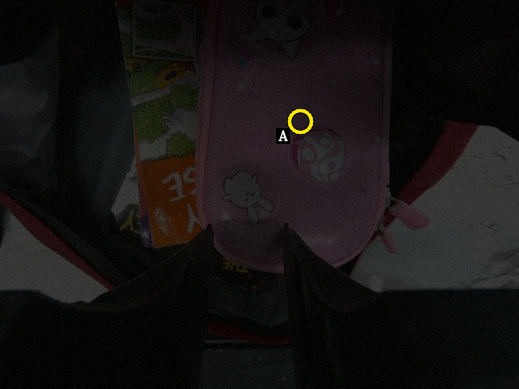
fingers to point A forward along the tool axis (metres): 0.048
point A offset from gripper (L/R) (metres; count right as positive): 0.026
